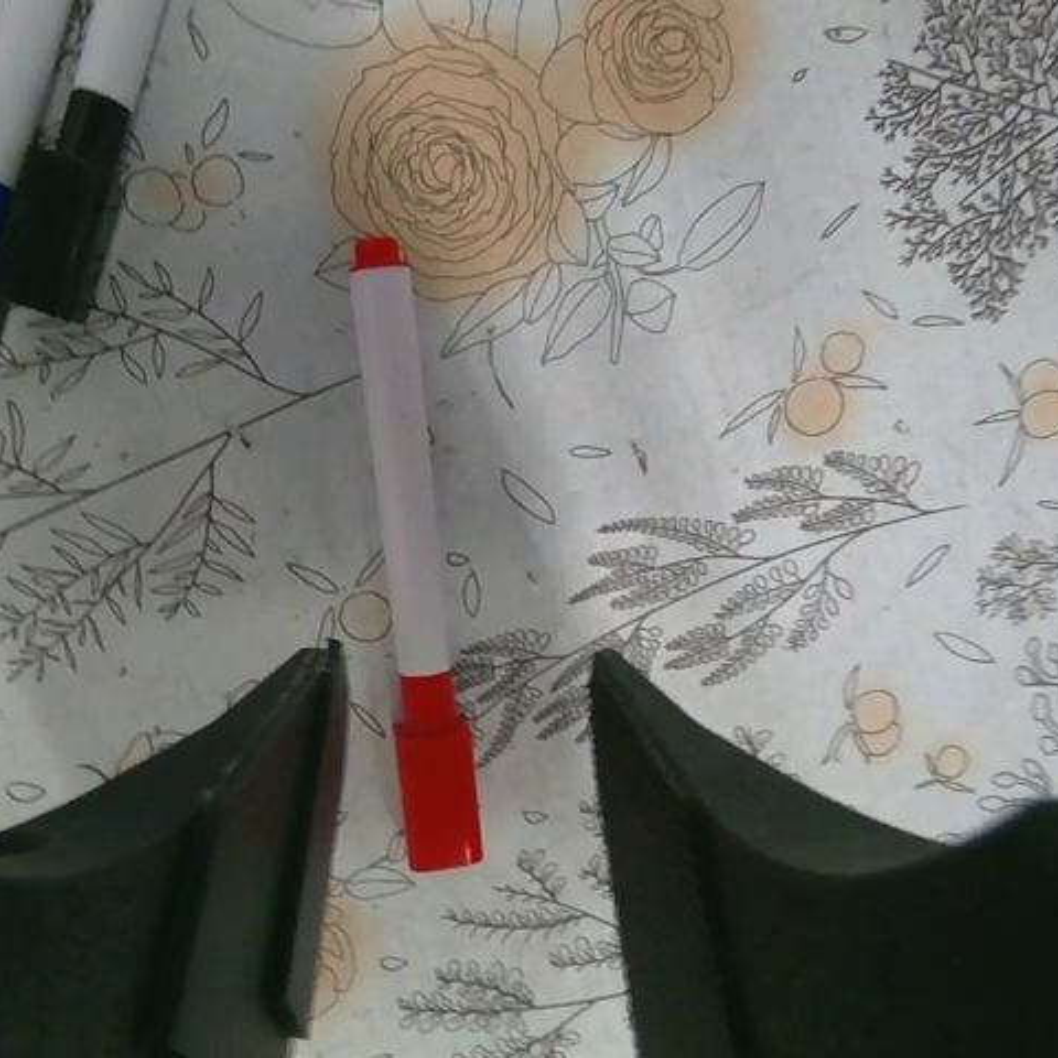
Q1. I'd like to know the width of the red cap. I need it in inches. (Use 'N/A' if it's out of view.)
A1. The red cap has a width of 0.5 inches.

